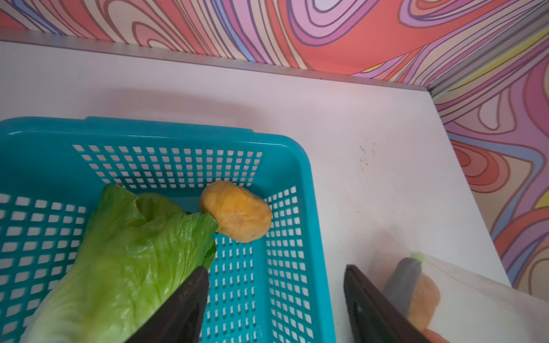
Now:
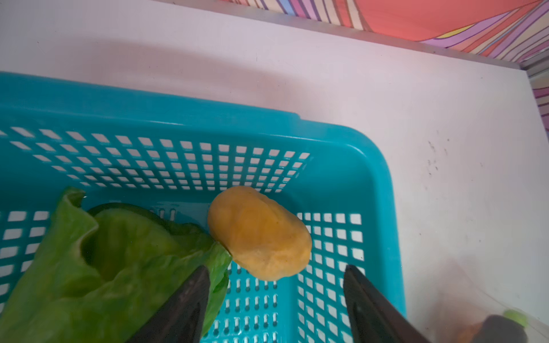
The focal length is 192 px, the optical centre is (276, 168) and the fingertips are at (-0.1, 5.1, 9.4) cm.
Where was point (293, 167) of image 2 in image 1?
[255, 163]
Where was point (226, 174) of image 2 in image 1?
[210, 171]
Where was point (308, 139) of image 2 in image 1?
[259, 143]
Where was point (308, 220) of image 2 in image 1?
[270, 201]
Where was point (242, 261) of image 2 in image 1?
[224, 225]
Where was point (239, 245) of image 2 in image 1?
[222, 214]
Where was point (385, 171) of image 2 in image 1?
[306, 158]
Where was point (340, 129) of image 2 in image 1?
[278, 137]
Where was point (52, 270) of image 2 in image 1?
[116, 220]
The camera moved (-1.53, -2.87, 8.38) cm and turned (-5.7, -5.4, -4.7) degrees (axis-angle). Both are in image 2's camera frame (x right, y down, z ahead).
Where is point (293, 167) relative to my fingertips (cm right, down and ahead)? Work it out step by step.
Match in image 1: (255, 163)
Lens distortion: small
Without the rotation = (255, 163) rotated by (5.7, 5.4, 4.7) degrees = (274, 143)
Shift in y = 143 - 167 = -24 px
Pixels from centre = 143 - 168 = -25 px
Depth = (focal length * move down - pixels from centre * move ahead) / shift = (192 * (-2.87) - (-25) * 8.38) / (-24) = (-551.04 - (-209.5)) / (-24) = -341.54 / (-24) = 14.2 cm
Right of the camera = (x - centre x) * depth / focal length = (293 - 276) * 14.2 / 192 = 1.3 cm
Down from the camera = (y - centre y) * depth / focal length = (167 - 168) * 14.2 / 192 = -0.1 cm
From the fingertips = (right, down, depth) - fingertips = (1.3, -0.1, 14.2) - (-0.1, 5.1, 9.4) = (1.4, -5.2, 4.8) cm
Between the fingers? no
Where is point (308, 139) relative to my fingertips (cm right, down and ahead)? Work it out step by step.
Match in image 1: (259, 143)
Lens distortion: small
Without the rotation = (259, 143) rotated by (5.7, 5.4, 4.7) degrees = (280, 123)
Shift in x = 280 - 308 = -28 px
Pixels from centre = 280 - 276 = 4 px
Depth = (focal length * move right - pixels from centre * move ahead) / shift = (192 * (-1.53) - 4 * 8.38) / (-28) = (-293.76 - 33.52) / (-28) = -327.28 / (-28) = 11.7 cm
Right of the camera ≈ 2.0 cm
Down from the camera ≈ -1.6 cm
From the fingertips = (right, down, depth) - fingertips = (2.0, -1.6, 11.7) - (-0.1, 5.1, 9.4) = (2.1, -6.7, 2.3) cm
Between the fingers? no
